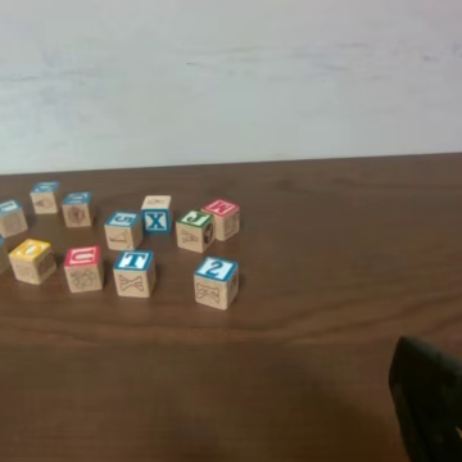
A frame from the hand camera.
Assuming the fingertips can cover 13 centimetres in a straight line, is the cube seen at (134, 268) too far for them to reach?
[A] Yes
[B] No

A

If the wooden block seen at (214, 277) stays put, which way does the cube seen at (134, 268) go to reach it, right or left?
[A] left
[B] right

B

Relative position in the image: is the cube seen at (134, 268) right or left of the red-edged block seen at (225, 212)?
[A] right
[B] left

B

